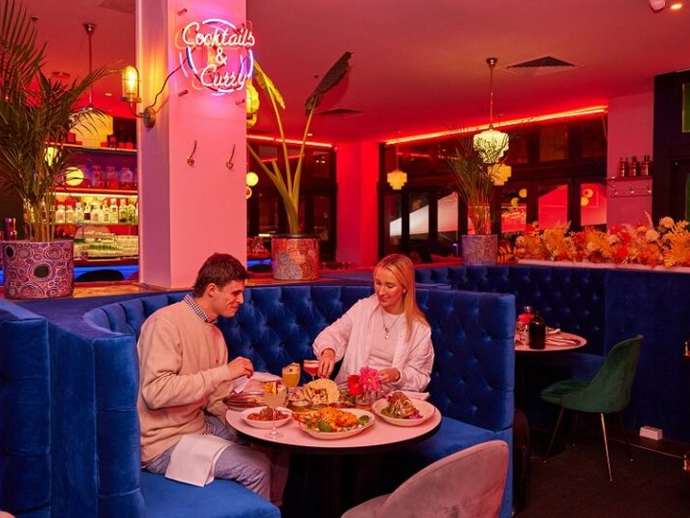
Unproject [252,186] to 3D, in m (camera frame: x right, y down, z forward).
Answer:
(-1.95, -1.53, 12.68)

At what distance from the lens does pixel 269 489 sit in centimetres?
279

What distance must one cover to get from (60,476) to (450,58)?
20.2 ft

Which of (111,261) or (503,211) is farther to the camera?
(503,211)

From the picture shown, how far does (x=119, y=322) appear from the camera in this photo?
2726 millimetres

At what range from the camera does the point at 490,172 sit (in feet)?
18.5

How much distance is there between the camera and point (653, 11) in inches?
211

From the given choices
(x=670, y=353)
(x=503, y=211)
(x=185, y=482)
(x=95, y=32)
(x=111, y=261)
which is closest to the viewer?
(x=185, y=482)

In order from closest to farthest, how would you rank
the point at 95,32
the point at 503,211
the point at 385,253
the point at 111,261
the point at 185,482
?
the point at 185,482 → the point at 95,32 → the point at 111,261 → the point at 503,211 → the point at 385,253

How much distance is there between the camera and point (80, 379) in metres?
1.91

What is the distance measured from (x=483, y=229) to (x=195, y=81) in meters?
3.26

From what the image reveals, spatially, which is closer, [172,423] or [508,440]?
[172,423]

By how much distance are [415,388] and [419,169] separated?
10134mm

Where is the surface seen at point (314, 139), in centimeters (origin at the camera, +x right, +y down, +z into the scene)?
(-66, -264, 1322)

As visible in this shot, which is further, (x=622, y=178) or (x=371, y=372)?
(x=622, y=178)

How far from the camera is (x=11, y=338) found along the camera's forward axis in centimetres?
201

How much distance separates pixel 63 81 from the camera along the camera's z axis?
7789 mm

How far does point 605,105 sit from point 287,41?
5511 mm

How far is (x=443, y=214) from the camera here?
12634 mm

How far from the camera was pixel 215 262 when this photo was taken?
2.80m

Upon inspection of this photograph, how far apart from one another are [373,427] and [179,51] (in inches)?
100

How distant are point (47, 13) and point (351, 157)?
28.7ft

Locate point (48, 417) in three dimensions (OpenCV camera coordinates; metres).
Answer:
(-0.99, 0.53, 2.03)
